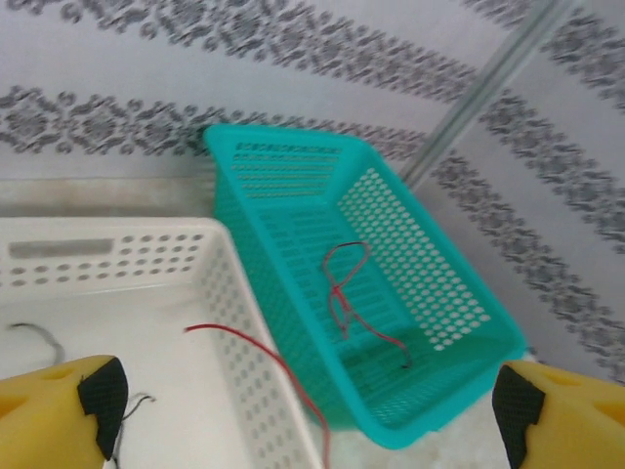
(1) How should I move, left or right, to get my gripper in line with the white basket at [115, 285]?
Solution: left
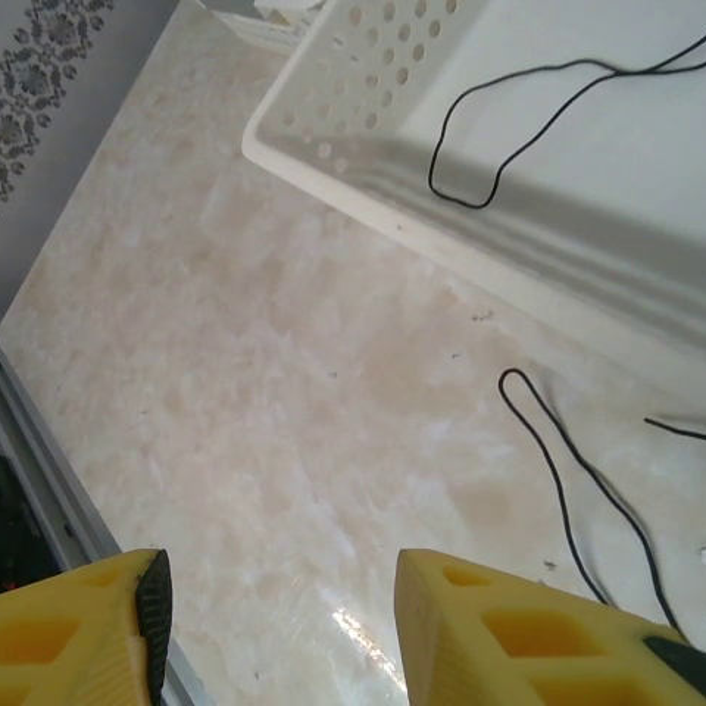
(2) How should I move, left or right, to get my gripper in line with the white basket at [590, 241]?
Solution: right
